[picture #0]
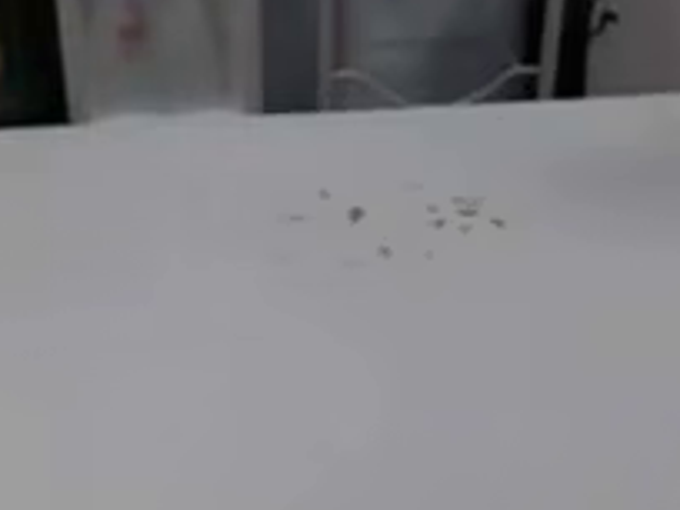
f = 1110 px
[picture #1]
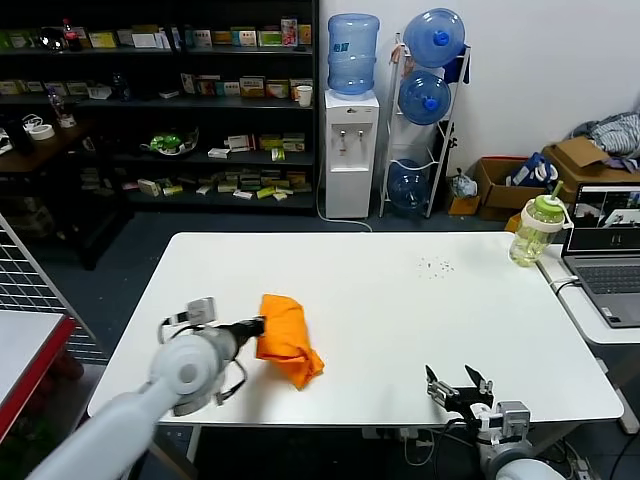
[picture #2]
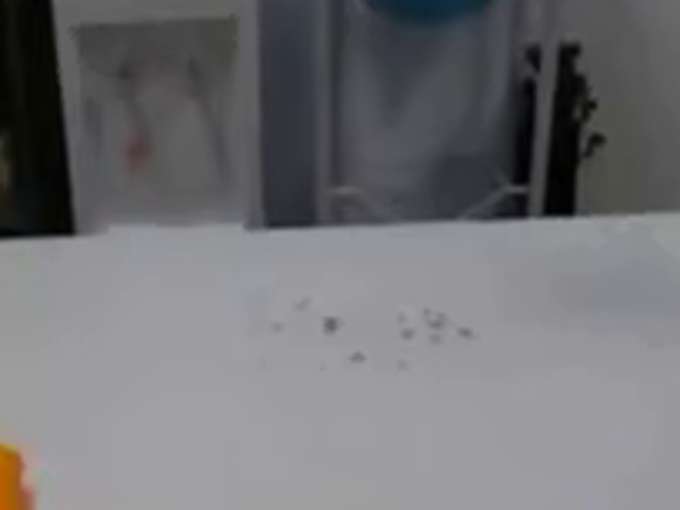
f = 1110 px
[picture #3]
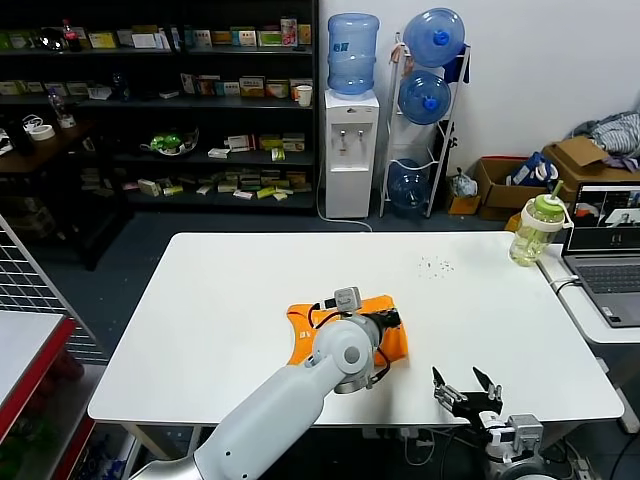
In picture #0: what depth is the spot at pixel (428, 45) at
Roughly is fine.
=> 7 feet from the camera.
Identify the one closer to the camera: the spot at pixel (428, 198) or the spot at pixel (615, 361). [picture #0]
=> That would be the spot at pixel (615, 361).
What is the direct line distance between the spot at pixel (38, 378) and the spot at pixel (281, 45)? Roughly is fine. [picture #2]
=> 5 feet
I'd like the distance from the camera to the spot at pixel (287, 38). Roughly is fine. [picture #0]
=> Roughly 7 feet from the viewpoint.
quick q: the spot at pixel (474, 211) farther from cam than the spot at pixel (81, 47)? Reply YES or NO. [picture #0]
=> NO.
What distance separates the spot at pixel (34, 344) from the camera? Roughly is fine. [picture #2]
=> About 2 feet from the camera.
